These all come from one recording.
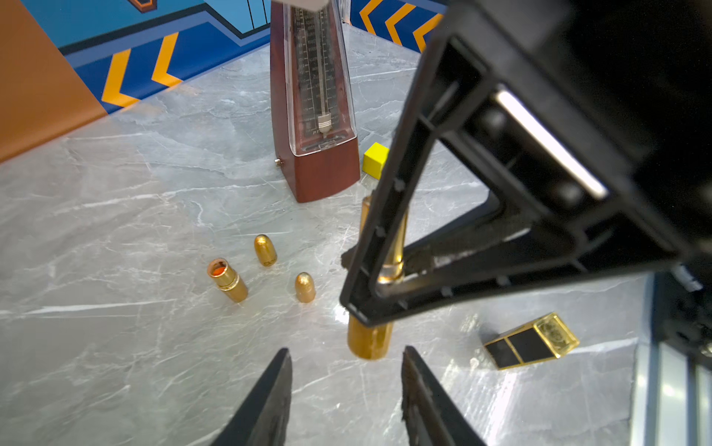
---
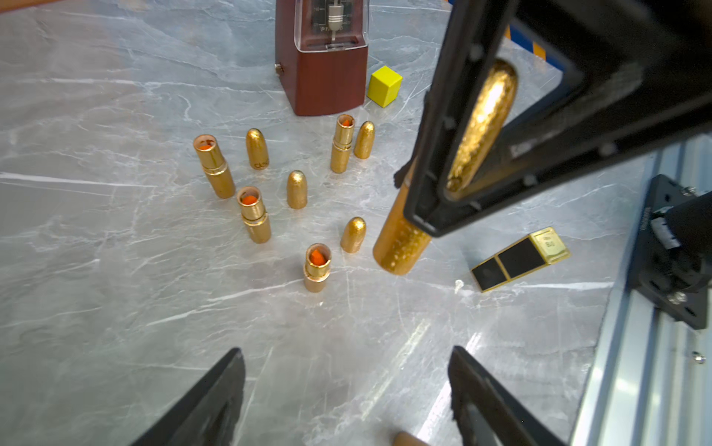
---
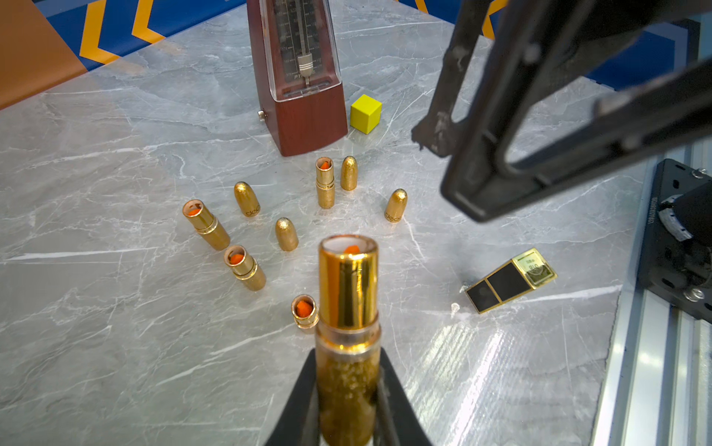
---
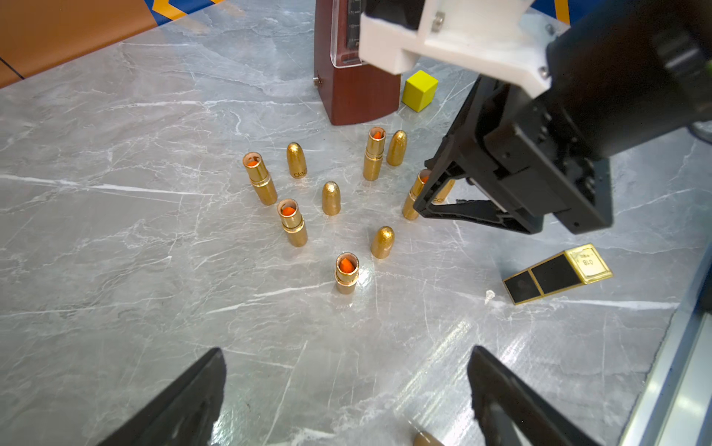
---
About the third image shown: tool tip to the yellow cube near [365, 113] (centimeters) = 28
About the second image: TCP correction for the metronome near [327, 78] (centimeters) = left 2 / up 9
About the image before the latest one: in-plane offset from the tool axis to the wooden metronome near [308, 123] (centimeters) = left 5 / up 5
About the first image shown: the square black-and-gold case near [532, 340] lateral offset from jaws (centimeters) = right 14
